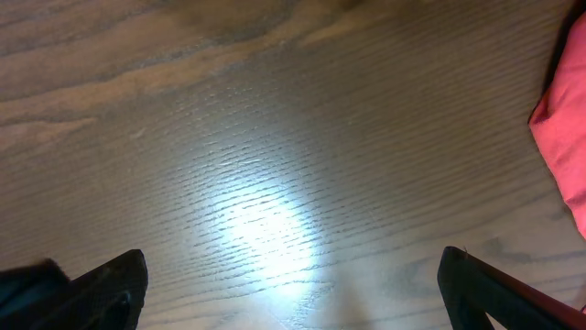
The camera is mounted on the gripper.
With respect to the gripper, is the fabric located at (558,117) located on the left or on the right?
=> Right
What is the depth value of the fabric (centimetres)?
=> Approximately 19.3 centimetres
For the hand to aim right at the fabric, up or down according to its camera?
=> Up
